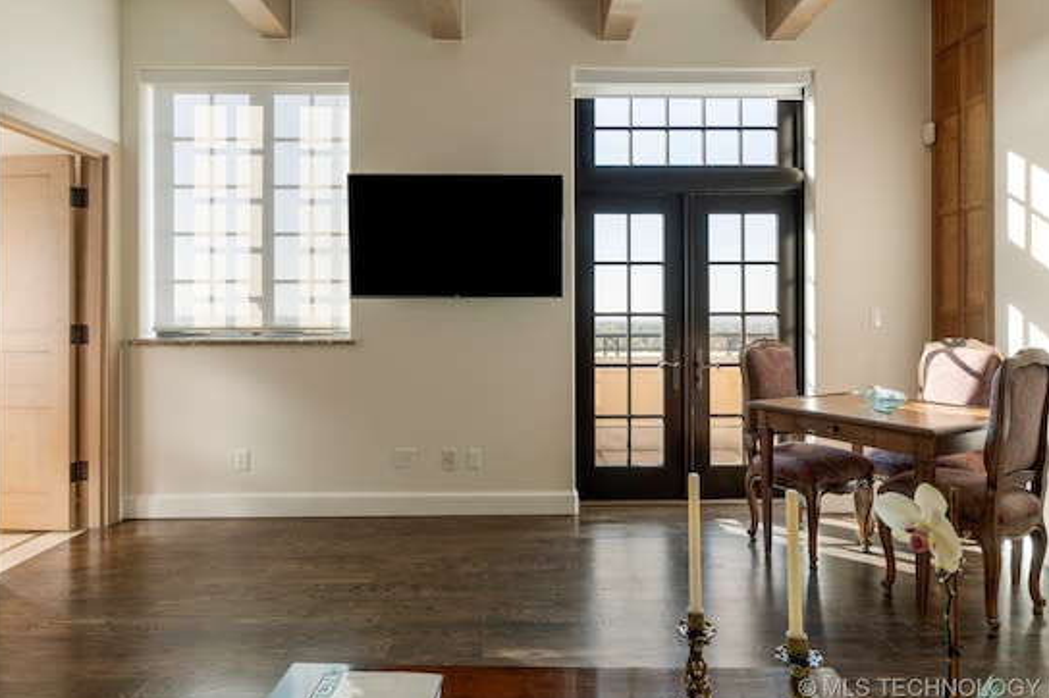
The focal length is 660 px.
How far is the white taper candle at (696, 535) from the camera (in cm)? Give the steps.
Edge pixels: (693, 472), (695, 613)
Actual span ≈ 24.1 cm
Span in pixels = √((695 - 693)² + (613 - 472)²) = 141 px
Distance = focal length · actual span / span in pixels = 660 · 24.1 / 141 = 112.8 cm
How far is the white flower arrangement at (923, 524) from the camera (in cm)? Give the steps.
Edge pixels: (876, 494), (961, 567)
Actual span ≈ 16.8 cm
Span in pixels = √((961 - 876)² + (567 - 494)²) = 112 px
Distance = focal length · actual span / span in pixels = 660 · 16.8 / 112 = 99.0 cm
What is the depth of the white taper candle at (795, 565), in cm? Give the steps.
Edge pixels: (795, 491), (797, 639)
Actual span ≈ 23.2 cm
Span in pixels = √((797 - 795)² + (639 - 491)²) = 148 px
Distance = focal length · actual span / span in pixels = 660 · 23.2 / 148 = 103.5 cm
